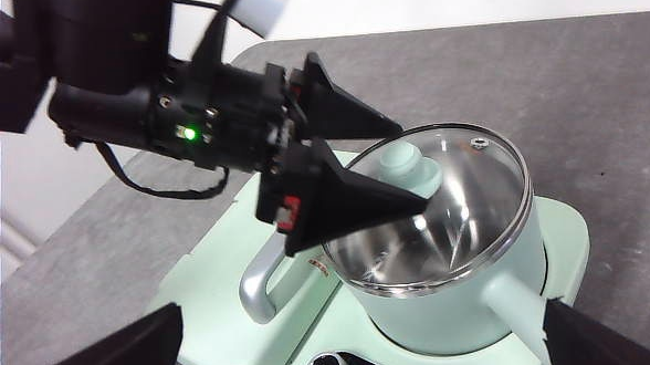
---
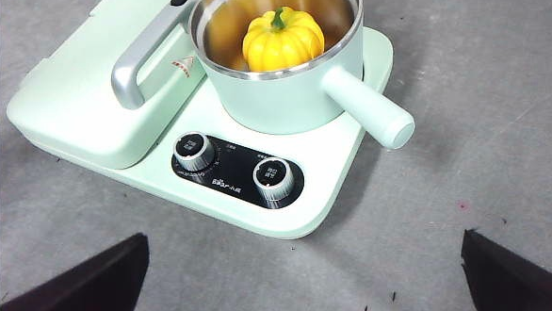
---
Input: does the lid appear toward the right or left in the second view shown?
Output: left
